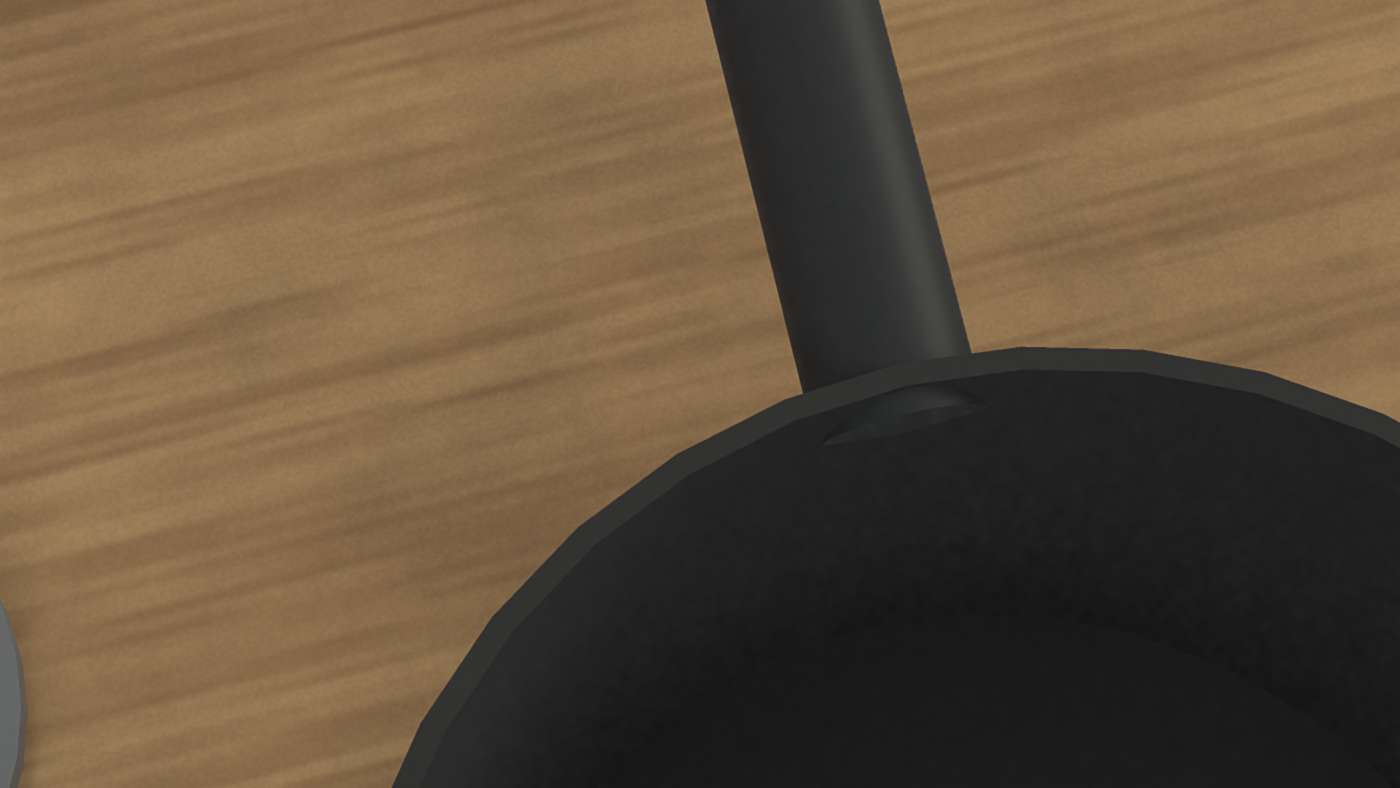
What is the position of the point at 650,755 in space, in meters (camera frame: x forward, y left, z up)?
(0.379, 0.007, -0.054)

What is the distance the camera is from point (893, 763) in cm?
37.8

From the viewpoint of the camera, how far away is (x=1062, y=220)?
0.417 metres

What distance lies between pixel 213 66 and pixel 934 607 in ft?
0.508

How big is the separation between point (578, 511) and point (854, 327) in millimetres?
103

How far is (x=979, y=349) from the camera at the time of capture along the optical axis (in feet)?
1.341

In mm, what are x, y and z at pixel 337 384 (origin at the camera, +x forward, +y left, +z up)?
(406, 59, 2)

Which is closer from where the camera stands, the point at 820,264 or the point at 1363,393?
the point at 820,264

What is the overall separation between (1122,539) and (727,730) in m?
0.069

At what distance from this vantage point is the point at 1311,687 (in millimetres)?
372

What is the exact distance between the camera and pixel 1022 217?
418mm

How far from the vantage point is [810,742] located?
380 millimetres

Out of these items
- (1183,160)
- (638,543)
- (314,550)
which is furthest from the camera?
(1183,160)

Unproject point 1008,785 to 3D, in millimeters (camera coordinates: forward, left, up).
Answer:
(377, -46, -59)

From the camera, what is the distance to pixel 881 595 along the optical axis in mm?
374

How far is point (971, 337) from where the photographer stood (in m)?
0.409

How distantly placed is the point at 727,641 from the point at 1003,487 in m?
0.051

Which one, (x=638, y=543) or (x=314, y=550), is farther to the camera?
(x=314, y=550)

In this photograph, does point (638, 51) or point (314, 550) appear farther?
point (638, 51)

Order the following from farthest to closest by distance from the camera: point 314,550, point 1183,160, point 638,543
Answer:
1. point 1183,160
2. point 314,550
3. point 638,543

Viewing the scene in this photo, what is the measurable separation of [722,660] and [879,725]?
2.8cm

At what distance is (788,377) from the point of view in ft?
1.335

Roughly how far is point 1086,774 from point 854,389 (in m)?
0.102
